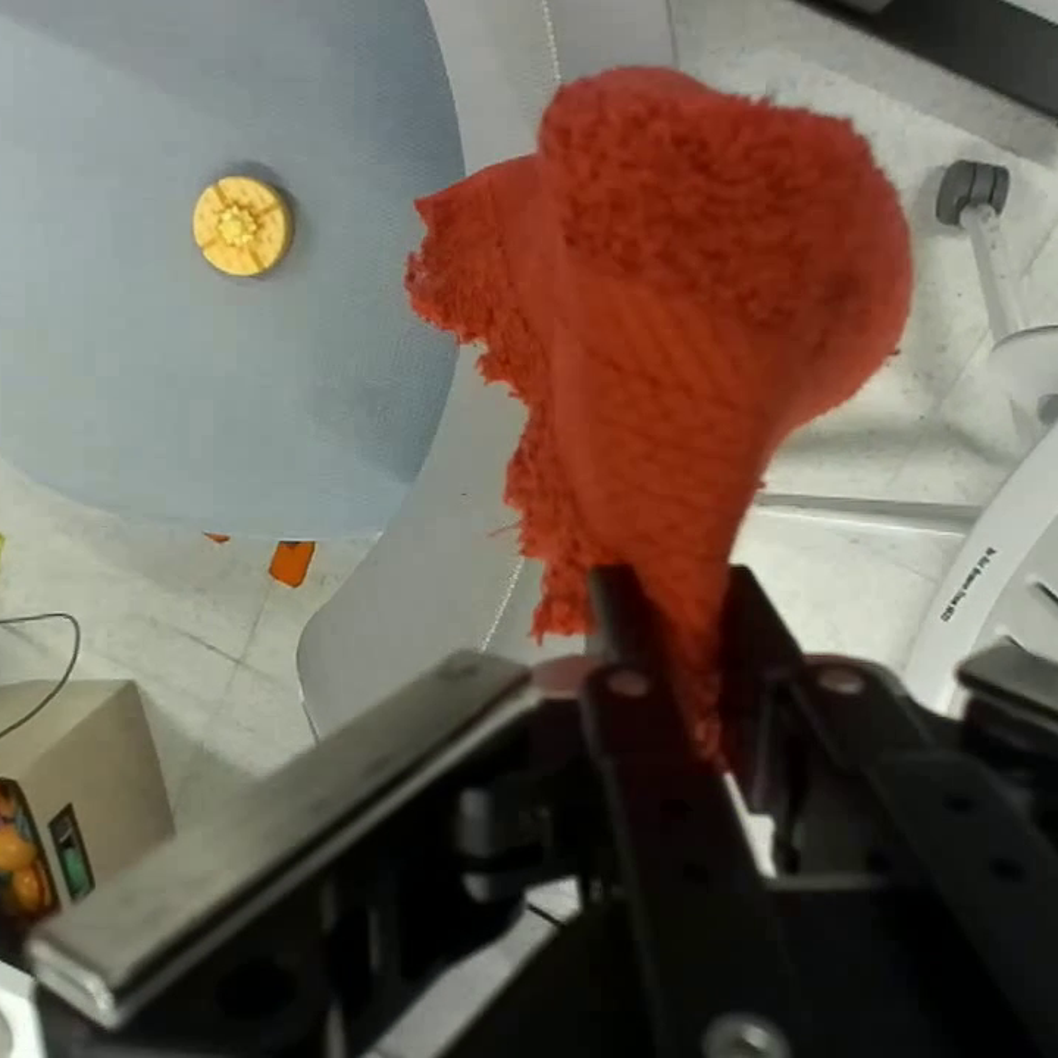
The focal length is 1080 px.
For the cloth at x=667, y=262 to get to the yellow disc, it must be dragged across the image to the left.
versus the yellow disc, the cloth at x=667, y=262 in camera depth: closer
